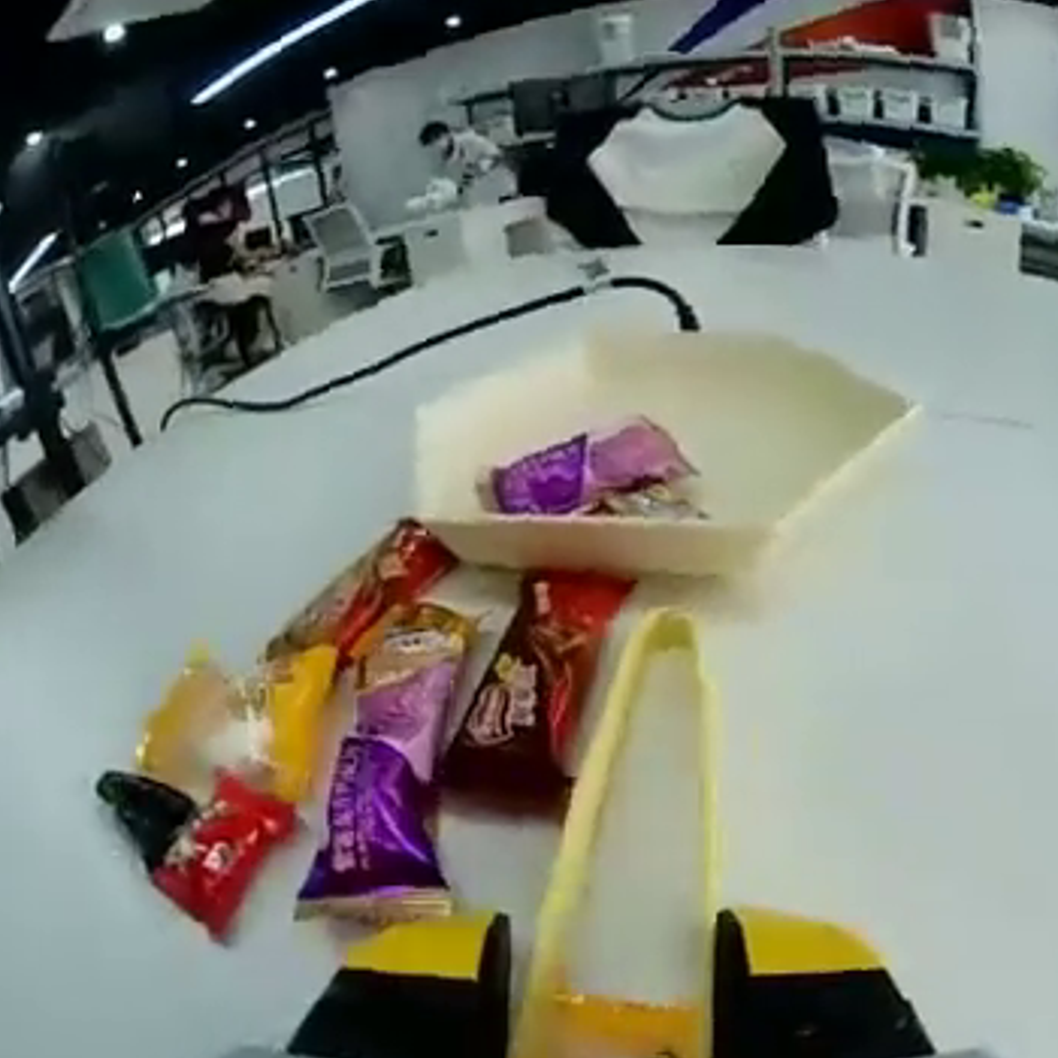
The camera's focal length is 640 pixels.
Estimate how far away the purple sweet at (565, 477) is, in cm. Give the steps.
True size ≈ 7.7 cm
Endpoints: (487, 502), (675, 443)
Apparent size = √((675 − 487)² + (502 − 443)²) = 197 px
Distance = focal length × true size / apparent size = 640 × 7.7 / 197 = 25.0 cm
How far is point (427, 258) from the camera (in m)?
2.809
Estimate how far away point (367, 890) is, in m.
0.125
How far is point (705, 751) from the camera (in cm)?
15.7
